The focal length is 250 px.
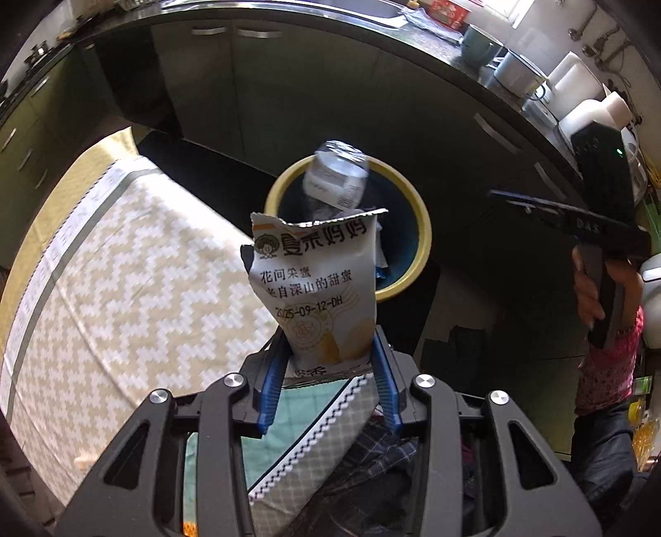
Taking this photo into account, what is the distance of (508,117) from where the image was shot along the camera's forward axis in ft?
1.149

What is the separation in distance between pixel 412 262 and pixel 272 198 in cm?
20.6

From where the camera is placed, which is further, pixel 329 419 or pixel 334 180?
pixel 334 180

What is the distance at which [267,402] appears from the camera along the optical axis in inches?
2.85

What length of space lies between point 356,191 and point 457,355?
0.935m

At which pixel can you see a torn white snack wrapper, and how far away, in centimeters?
(316,285), 8.6 centimeters

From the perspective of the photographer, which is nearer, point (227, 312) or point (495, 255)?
point (227, 312)

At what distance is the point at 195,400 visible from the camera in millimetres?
70

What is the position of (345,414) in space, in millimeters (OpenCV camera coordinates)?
(16, 140, 218)

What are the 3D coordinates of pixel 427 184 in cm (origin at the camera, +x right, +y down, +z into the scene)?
(28.3, -24.6, 65.9)

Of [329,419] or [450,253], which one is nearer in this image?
[329,419]

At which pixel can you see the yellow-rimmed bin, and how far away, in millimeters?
(422, 231), 344 millimeters

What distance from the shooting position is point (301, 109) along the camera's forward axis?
0.607 m

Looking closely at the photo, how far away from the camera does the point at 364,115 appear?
1.787 feet

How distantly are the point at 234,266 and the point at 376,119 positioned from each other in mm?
521

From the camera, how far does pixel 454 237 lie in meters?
0.817

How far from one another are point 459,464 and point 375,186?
0.398 metres

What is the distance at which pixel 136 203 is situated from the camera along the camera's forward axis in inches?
9.43

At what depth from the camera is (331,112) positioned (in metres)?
0.581

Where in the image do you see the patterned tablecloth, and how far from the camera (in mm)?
(136, 256), 224 mm

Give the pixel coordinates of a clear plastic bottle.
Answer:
(337, 173)
